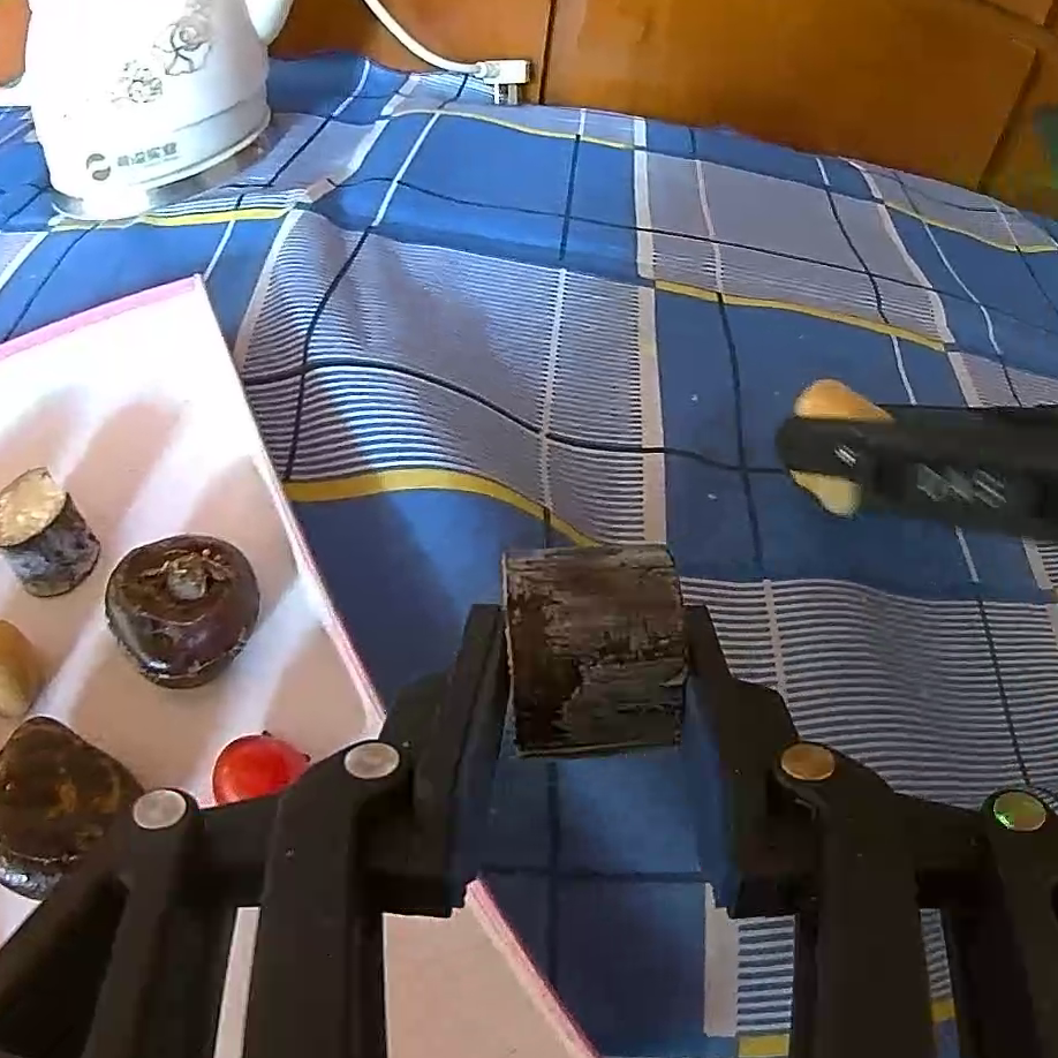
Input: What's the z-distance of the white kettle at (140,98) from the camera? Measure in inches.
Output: 11.1 inches
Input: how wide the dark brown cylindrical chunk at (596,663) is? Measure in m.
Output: 0.027 meters
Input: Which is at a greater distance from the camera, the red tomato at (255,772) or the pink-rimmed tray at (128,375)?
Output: The pink-rimmed tray
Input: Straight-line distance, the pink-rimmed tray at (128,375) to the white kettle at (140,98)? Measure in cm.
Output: 16.4 centimeters
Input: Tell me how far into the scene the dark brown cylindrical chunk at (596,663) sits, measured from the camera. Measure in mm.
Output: 100 millimeters
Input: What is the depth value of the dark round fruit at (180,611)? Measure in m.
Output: 0.160 meters
